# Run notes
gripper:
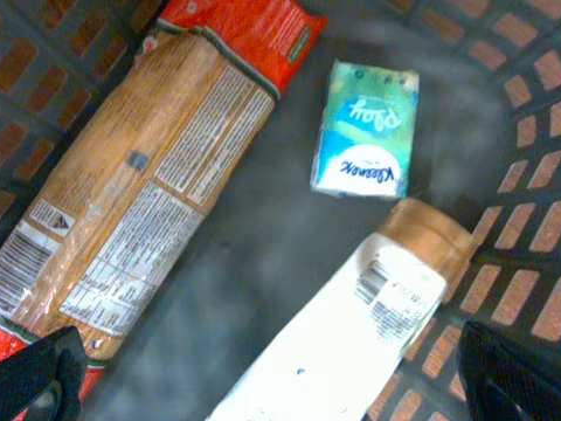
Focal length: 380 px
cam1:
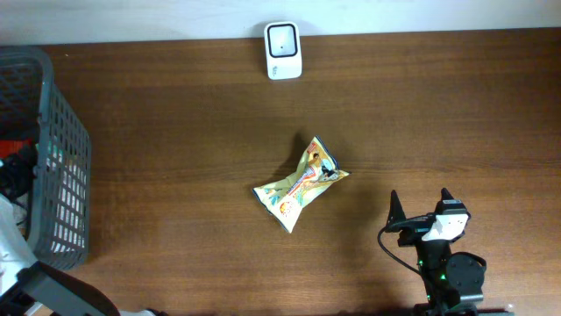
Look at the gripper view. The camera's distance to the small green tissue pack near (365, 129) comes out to 0.219 m.
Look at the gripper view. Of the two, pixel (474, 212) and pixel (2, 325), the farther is pixel (474, 212).
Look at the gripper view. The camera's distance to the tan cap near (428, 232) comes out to 0.197 m.
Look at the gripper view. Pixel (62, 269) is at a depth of 0.193 m.
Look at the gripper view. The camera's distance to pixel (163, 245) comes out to 0.213 m.
